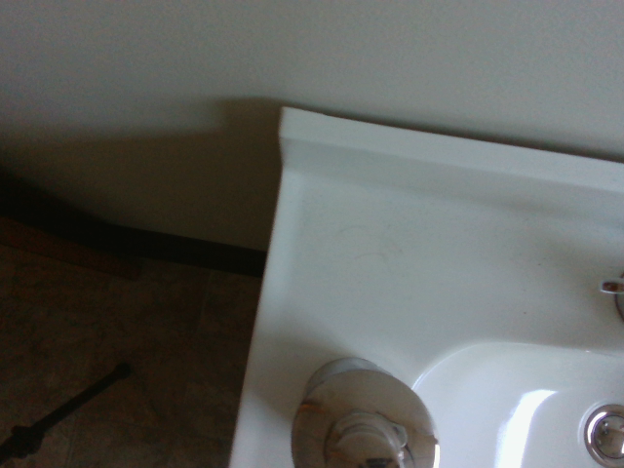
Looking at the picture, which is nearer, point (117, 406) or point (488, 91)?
point (488, 91)

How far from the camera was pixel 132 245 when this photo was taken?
3.715 feet

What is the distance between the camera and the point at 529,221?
39.8 cm

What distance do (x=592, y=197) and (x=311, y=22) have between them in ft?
0.675

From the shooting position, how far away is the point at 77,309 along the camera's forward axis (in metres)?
1.179

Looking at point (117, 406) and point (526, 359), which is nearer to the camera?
point (526, 359)

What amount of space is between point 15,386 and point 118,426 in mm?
221

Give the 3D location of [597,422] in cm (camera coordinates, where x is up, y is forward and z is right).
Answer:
(-12.5, 38.5, 18.3)

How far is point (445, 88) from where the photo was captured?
0.311 meters

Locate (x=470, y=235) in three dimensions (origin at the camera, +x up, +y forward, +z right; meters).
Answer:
(-0.005, 0.398, 0.105)

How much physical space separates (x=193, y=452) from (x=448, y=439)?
85.5 centimetres

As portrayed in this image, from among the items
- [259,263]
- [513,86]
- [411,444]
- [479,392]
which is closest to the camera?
[411,444]

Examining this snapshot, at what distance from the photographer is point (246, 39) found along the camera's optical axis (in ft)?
0.973

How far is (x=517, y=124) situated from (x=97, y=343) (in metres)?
1.026

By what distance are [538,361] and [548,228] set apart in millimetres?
87

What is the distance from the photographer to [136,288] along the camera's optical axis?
3.871ft

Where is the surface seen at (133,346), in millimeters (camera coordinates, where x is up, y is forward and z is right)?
(-231, 1160, -351)

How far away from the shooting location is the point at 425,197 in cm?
40.2

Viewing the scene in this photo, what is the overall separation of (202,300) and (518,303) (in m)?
0.860

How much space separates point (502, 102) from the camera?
0.317 meters

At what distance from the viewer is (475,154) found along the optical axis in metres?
0.347

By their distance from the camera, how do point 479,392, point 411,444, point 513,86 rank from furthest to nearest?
point 479,392
point 513,86
point 411,444

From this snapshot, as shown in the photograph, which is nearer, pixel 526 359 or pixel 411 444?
pixel 411 444
